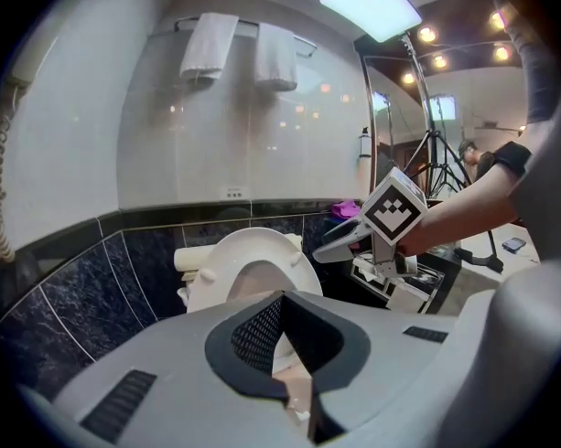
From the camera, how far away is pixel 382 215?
0.151 meters

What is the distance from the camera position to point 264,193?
495 mm

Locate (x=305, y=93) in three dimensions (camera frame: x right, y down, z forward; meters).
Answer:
(0.104, -0.557, 0.450)

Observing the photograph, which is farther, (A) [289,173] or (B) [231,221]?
(A) [289,173]

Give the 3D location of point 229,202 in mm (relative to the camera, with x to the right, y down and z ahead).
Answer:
(-173, -72, 449)

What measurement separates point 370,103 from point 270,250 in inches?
40.97

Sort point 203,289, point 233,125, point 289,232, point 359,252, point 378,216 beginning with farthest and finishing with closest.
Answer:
1. point 289,232
2. point 233,125
3. point 203,289
4. point 359,252
5. point 378,216

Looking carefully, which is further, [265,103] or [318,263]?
[318,263]

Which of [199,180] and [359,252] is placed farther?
[199,180]

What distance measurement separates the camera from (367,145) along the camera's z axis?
22.73 inches

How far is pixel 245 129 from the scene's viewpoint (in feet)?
1.342

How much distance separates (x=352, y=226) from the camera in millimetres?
247

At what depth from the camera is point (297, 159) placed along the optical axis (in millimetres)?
514

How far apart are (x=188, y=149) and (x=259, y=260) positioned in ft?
1.316

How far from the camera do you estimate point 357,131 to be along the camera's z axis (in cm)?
60.5

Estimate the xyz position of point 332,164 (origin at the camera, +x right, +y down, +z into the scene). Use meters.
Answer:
(0.242, -0.279, 0.587)

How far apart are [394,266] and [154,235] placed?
632 mm

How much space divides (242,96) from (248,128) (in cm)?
12.8

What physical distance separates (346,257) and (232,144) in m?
0.461

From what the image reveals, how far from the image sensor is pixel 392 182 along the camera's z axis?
0.434 feet

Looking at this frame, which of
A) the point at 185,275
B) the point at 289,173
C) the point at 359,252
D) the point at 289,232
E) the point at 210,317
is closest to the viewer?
the point at 210,317

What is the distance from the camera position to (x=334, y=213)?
2.041 feet

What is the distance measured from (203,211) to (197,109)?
344 millimetres
